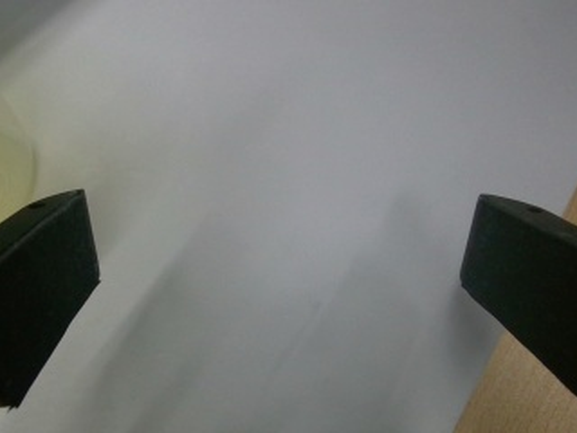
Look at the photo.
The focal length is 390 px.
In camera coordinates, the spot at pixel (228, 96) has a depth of 14.6 cm.
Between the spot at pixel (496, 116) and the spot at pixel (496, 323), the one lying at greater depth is the spot at pixel (496, 116).
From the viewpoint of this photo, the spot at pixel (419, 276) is 11.8 cm away.
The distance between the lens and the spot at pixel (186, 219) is 12.6 cm.
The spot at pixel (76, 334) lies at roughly 11.0 cm from the camera.
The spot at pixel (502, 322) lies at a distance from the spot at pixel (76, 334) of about 11.1 cm.
